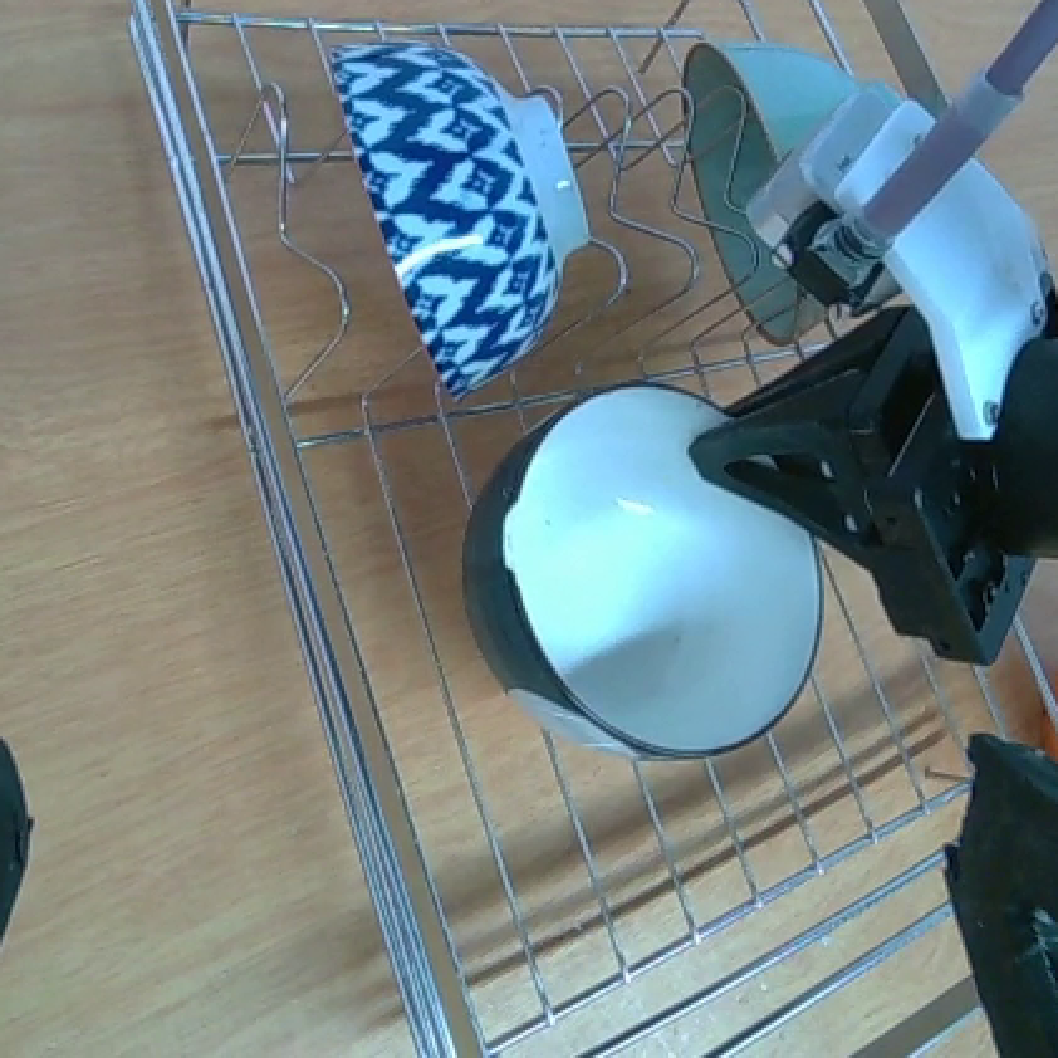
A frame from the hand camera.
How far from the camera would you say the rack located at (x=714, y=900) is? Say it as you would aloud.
thirty-six centimetres
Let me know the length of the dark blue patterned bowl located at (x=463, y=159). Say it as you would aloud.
nine centimetres
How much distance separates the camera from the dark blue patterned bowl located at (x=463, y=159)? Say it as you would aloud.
twenty-six centimetres
